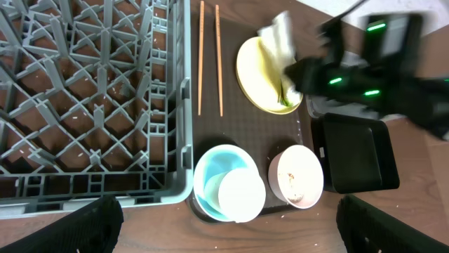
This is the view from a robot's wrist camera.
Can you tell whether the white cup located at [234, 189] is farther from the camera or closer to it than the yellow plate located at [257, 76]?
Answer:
closer
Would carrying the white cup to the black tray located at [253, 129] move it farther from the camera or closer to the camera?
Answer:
farther
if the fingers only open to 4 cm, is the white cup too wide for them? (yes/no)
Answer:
yes
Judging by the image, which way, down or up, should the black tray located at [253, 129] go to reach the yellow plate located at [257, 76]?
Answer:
up
